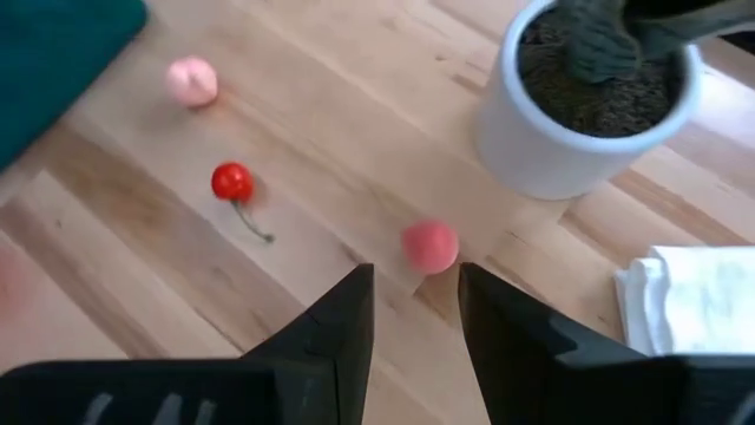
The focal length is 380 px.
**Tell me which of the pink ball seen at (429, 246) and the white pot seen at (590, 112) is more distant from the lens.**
pink ball

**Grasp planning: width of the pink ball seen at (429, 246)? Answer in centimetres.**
3.1

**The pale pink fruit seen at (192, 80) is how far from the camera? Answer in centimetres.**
24.6

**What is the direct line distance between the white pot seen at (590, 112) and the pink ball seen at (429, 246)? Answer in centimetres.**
10.2

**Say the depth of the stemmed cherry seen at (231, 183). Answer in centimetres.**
23.2

